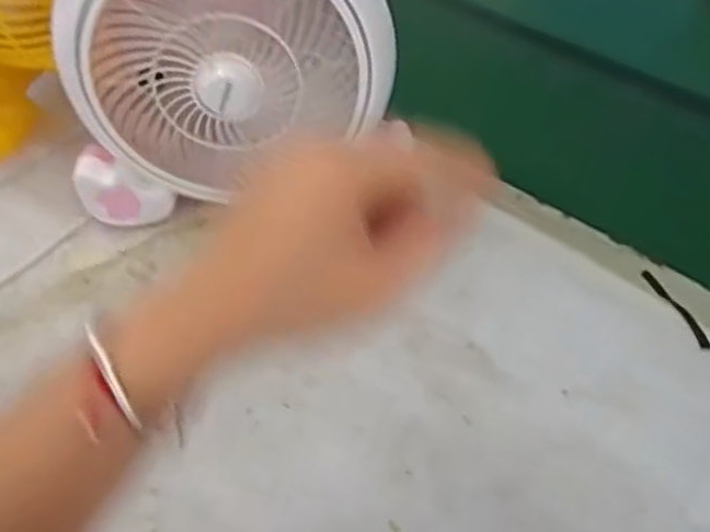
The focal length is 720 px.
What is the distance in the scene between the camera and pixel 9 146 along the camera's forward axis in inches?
25.74

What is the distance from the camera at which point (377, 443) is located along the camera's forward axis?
0.438 m

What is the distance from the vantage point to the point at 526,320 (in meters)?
0.489

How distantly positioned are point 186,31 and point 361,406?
259 mm

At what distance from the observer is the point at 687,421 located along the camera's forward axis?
43.8cm

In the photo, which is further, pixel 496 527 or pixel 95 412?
pixel 496 527

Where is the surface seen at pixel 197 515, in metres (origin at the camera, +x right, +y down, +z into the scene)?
(-0.090, 0.143, 0.417)

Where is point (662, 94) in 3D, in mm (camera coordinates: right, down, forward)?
(348, -194, 808)

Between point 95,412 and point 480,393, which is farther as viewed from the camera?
point 480,393

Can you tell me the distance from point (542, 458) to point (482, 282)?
130mm

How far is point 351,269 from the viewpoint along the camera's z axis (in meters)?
0.277

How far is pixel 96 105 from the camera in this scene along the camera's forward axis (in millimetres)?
490

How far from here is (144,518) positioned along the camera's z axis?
41.4 centimetres

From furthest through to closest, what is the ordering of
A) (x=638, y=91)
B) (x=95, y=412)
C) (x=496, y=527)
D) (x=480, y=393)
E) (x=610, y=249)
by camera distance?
(x=638, y=91)
(x=610, y=249)
(x=480, y=393)
(x=496, y=527)
(x=95, y=412)

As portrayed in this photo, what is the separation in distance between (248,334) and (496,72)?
642 mm

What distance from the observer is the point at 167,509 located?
1.372ft

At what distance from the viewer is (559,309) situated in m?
0.493

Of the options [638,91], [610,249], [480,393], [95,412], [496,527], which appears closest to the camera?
[95,412]

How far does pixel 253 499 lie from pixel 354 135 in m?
0.256

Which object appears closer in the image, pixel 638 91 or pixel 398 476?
pixel 398 476

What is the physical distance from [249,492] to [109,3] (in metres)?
0.306

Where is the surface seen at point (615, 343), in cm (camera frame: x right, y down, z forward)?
(17.3, 5.1, 47.6)

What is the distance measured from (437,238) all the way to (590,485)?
214mm
